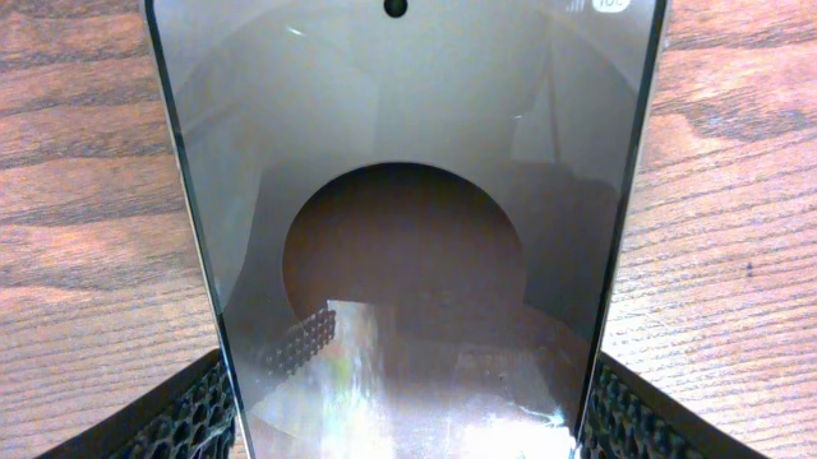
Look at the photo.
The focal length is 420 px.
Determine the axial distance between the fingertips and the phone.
About 0.011 m.
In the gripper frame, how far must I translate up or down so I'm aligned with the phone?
0.053 m up.
